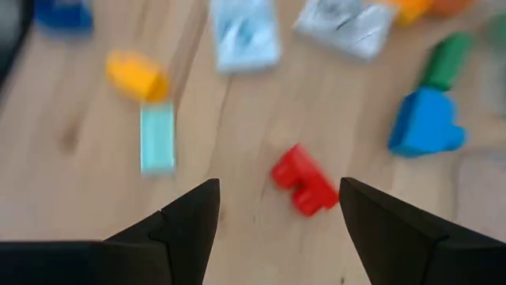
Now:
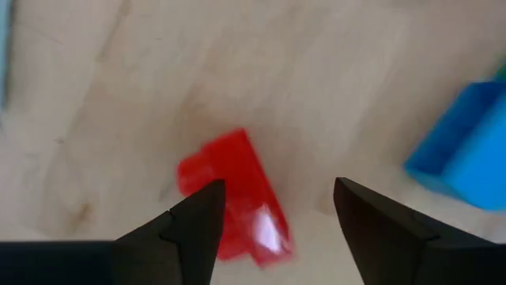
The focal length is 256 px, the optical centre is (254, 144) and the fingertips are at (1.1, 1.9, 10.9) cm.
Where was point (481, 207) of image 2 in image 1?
[433, 152]
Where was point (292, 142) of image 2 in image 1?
[321, 144]
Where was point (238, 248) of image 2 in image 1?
[315, 205]
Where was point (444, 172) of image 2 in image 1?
[403, 141]
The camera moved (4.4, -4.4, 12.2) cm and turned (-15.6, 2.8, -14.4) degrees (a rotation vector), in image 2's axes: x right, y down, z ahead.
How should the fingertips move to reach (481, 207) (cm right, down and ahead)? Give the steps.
In image 1: (433, 152)
Lens distortion: small
Without the rotation = (433, 152) rotated by (15.6, -2.8, 14.4) degrees = (417, 125)
Shift in y = 125 − 207 = -82 px
Pixels from centre = 125 − 144 = -19 px
Depth = (focal length × move down − pixels from centre × move ahead) ÷ shift = (256 × (-4.4) − (-19) × 12.2) ÷ (-82) = (-1126.4 − (-231.8)) ÷ (-82) = -894.6 ÷ (-82) = 10.9 cm
Right of the camera ≈ 9.8 cm
Down from the camera ≈ 2.8 cm
From the fingertips = (right, down, depth) − fingertips = (9.8, 2.8, 10.9) − (1.1, 1.9, 10.9) = (8.7, 0.9, 0.0) cm
Between the fingers? no
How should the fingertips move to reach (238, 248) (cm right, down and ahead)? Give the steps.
In image 1: (315, 205)
Lens distortion: small
Without the rotation = (315, 205) rotated by (15.6, -2.8, 14.4) degrees = (292, 146)
Shift in y = 146 − 248 = -102 px
Pixels from centre = 146 − 144 = 2 px
Depth = (focal length × move down − pixels from centre × move ahead) ÷ shift = (256 × (-4.4) − 2 × 12.2) ÷ (-102) = (-1126.4 − 24.4) ÷ (-102) = -1150.8 ÷ (-102) = 11.3 cm
Right of the camera = (x − centre x) × depth ÷ focal length = (238 − 254) × 11.3 ÷ 256 = -0.7 cm
Down from the camera = (y − centre y) × depth ÷ focal length = (248 − 144) × 11.3 ÷ 256 = 4.6 cm
From the fingertips = (right, down, depth) − fingertips = (-0.7, 4.6, 11.3) − (1.1, 1.9, 10.9) = (-1.8, 2.7, 0.4) cm
Between the fingers? no
